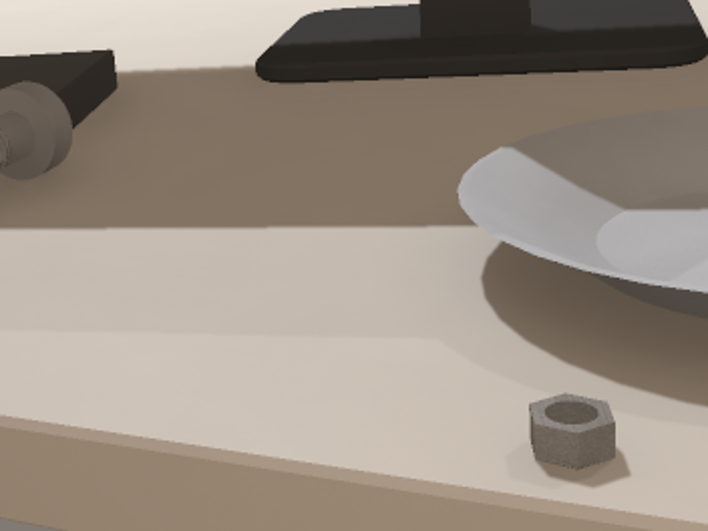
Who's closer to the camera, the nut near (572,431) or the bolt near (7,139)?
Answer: The nut.
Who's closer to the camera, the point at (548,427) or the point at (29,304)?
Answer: The point at (548,427).
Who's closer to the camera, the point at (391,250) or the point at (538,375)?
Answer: The point at (538,375).
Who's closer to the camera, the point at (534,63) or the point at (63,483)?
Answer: The point at (63,483).
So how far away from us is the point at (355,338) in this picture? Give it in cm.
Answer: 34.4 centimetres.
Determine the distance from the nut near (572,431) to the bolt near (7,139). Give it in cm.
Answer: 28.7 centimetres.
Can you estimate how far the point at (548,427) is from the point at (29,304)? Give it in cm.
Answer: 17.2 centimetres.
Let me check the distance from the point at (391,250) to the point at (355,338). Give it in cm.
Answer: 6.9 centimetres.
